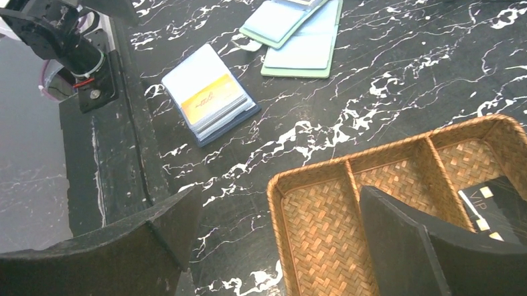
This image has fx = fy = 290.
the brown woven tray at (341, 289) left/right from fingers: right by 2.7 inches
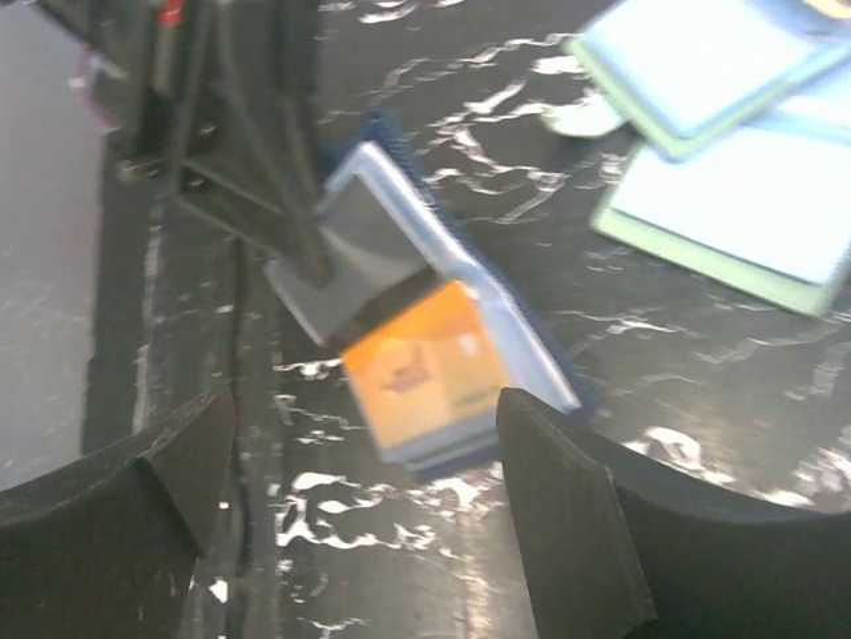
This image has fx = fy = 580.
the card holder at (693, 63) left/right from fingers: right by 6.6 inches
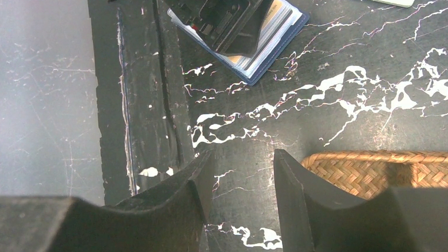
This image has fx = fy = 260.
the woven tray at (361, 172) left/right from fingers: right by 4.8 inches
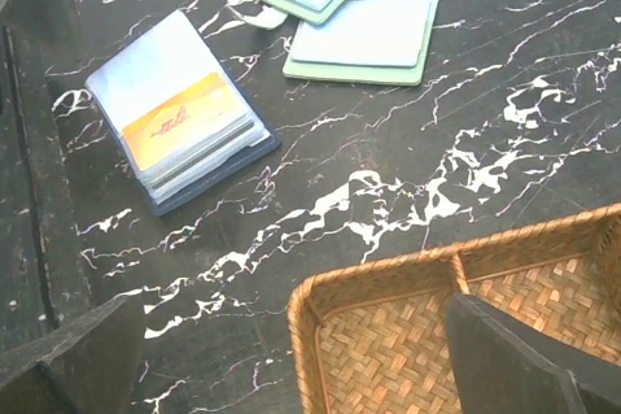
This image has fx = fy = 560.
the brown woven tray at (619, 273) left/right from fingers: right by 6.8 inches
